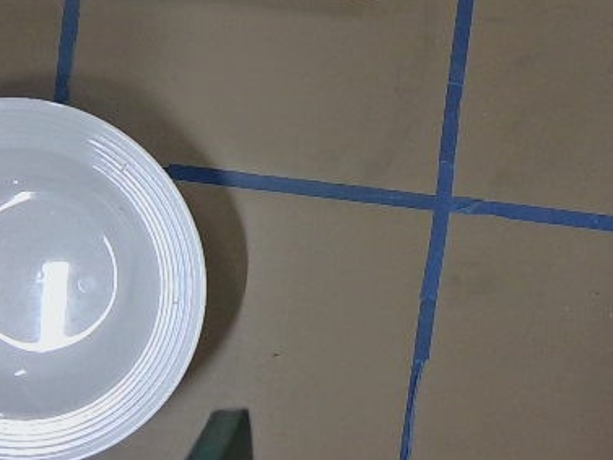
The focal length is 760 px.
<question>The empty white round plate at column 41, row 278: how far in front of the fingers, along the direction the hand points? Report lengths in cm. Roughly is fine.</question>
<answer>31cm.</answer>
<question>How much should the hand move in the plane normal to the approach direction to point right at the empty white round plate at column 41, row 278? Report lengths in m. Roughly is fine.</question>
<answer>Left by 0.25m / down by 0.06m.</answer>
